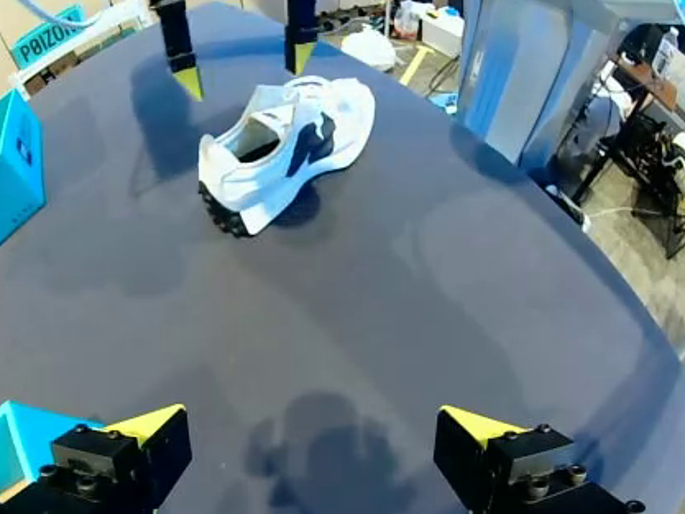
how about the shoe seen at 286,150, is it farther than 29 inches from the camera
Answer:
no
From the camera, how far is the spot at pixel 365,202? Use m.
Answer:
Estimated at 0.426 meters.
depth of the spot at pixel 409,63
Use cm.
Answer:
I'd say 203.1 centimeters.
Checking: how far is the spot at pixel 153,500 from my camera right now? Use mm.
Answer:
I'd estimate 65 millimeters.
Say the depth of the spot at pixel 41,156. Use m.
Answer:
Roughly 0.499 meters from the viewpoint.
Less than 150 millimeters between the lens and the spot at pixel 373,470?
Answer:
no
